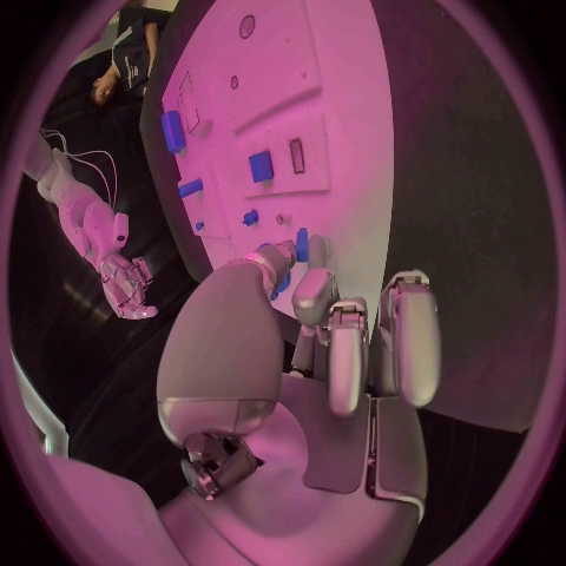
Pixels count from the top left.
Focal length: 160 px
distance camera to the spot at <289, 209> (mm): 165
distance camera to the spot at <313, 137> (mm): 108
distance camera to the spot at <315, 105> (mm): 97
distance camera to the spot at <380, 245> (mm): 125
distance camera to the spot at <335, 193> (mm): 127
